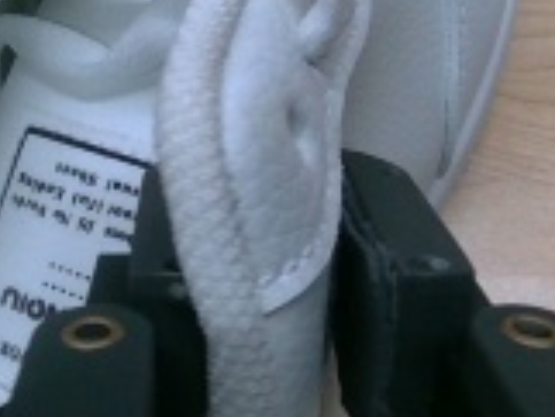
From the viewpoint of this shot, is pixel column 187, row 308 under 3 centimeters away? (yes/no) No
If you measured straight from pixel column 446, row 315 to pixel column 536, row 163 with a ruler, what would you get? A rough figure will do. 11 centimeters
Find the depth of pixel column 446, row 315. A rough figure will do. 8 centimeters
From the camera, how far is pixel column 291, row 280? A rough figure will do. 8 centimeters
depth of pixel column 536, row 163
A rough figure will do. 18 centimeters
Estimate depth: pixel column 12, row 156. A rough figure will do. 11 centimeters
